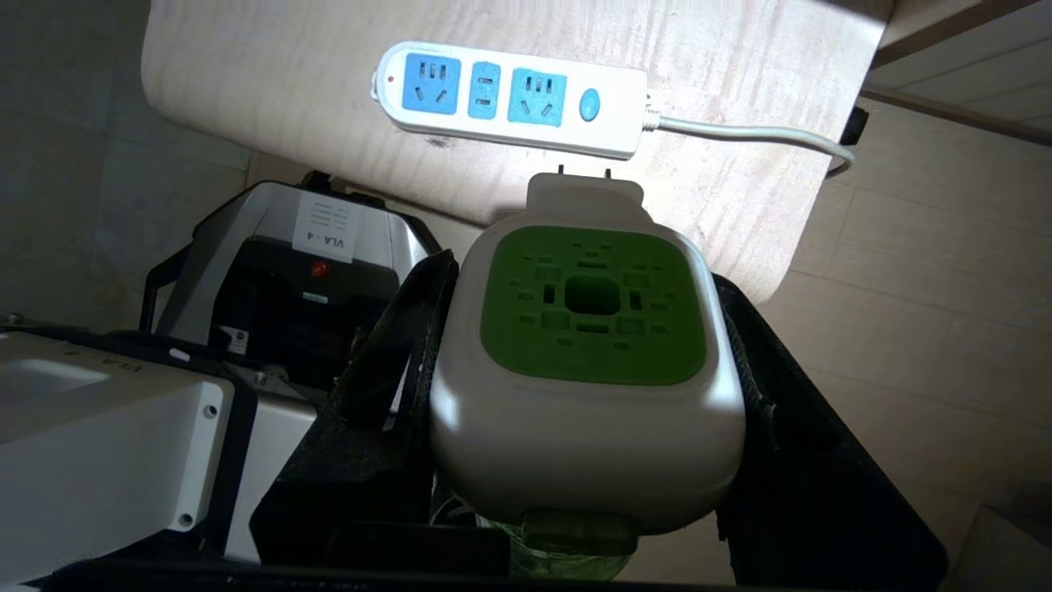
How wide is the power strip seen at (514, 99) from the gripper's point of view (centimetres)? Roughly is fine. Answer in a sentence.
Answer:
The physical width of the power strip seen at (514, 99) comes out to 6 cm.
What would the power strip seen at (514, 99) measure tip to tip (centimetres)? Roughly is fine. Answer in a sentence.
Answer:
The overall length of the power strip seen at (514, 99) works out to 18 cm.
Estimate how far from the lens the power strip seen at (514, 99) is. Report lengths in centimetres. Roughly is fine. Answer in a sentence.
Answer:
Along the camera's viewing axis, the power strip seen at (514, 99) is 35 cm out.
